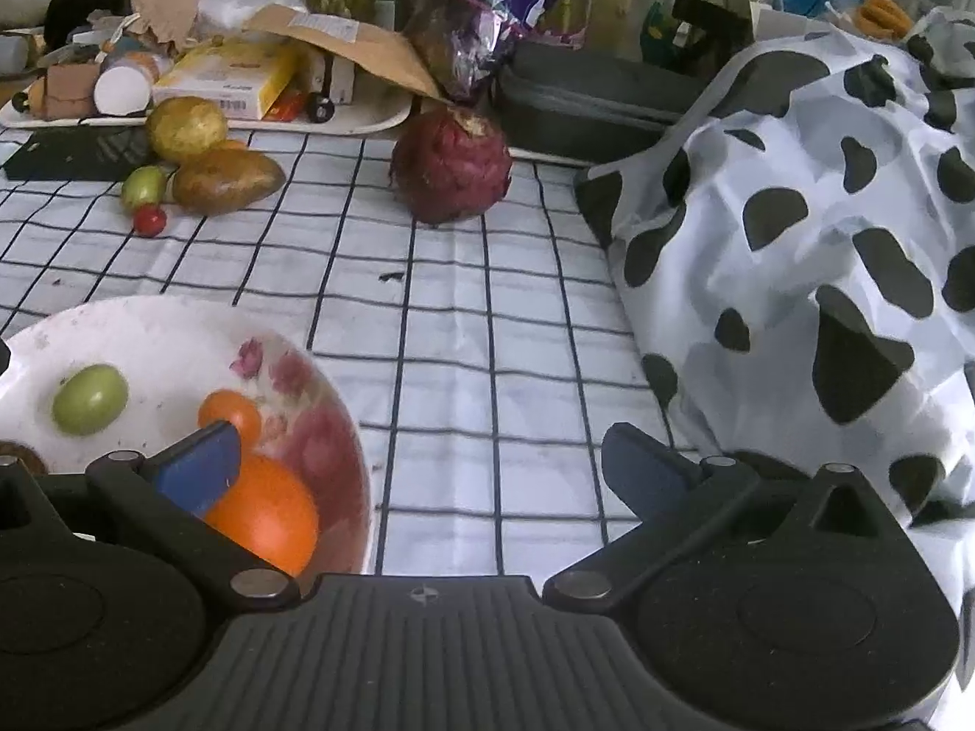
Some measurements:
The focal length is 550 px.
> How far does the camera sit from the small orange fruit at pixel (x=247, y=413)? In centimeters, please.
20.7
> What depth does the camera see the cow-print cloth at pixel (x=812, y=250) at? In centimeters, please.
27.3
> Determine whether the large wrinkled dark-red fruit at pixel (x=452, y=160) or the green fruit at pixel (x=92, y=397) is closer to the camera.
green fruit
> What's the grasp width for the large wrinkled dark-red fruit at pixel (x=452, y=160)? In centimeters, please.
7.5
